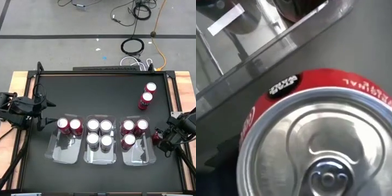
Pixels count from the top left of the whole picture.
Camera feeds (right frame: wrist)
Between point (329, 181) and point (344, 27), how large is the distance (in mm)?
144

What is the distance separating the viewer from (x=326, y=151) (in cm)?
6.4

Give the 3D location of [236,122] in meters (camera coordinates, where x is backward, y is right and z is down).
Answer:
(-0.183, -0.059, 0.025)

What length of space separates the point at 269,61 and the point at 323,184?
0.134 m

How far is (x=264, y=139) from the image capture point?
6.7 centimetres

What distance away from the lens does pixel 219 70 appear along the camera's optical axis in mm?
179

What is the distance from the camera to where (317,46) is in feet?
0.553

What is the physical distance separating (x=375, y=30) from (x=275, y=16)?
9.6cm

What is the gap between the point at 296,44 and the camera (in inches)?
6.72

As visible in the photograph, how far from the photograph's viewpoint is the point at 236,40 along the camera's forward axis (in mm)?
175

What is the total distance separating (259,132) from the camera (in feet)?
0.216

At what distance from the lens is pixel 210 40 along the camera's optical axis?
0.177 metres

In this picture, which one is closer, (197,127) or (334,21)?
(334,21)

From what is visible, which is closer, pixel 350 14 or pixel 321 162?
pixel 321 162

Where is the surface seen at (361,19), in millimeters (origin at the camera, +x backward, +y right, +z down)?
(-162, 64, -73)

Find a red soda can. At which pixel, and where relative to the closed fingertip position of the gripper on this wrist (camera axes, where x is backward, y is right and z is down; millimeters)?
[331, 142], offset (45, -2, -3)

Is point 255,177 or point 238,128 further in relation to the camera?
point 238,128

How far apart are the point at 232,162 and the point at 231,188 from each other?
1.0 centimetres
